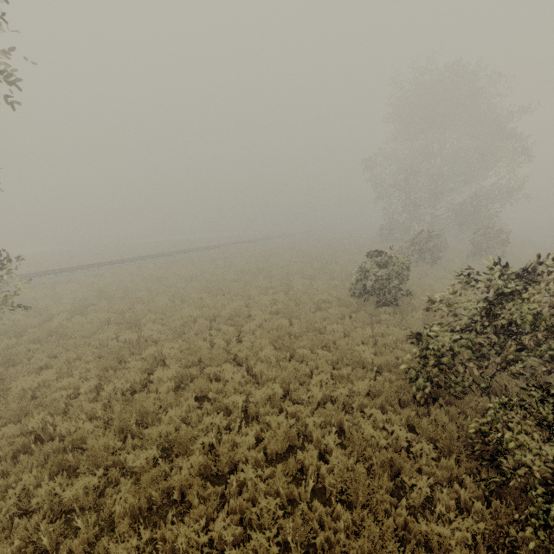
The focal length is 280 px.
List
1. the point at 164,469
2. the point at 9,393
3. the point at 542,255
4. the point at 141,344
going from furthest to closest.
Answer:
the point at 542,255, the point at 141,344, the point at 9,393, the point at 164,469

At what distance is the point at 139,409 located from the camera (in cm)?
653

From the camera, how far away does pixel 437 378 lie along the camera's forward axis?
6230 millimetres

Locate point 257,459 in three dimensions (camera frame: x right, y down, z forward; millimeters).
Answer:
(-377, 3528, 5363)

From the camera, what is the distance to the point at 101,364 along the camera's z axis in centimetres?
838

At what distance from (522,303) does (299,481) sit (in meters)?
5.32

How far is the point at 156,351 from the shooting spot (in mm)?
9938

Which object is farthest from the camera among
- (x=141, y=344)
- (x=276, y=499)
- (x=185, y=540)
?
(x=141, y=344)

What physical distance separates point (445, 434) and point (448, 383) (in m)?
1.41

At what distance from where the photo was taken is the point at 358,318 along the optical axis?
11617 millimetres

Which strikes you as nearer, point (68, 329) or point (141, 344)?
point (141, 344)

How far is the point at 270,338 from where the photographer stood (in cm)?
1026

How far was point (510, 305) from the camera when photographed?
568 cm

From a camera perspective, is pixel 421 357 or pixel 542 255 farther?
pixel 542 255

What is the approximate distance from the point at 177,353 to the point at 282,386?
13.0ft

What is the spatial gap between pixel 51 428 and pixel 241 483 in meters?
4.52

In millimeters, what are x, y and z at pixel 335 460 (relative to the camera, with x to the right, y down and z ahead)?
(1075, 3385, 5098)

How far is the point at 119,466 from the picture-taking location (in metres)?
5.57

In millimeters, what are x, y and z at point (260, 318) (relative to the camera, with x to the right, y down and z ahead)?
(-741, 1842, 12156)

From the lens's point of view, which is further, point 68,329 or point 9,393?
point 68,329
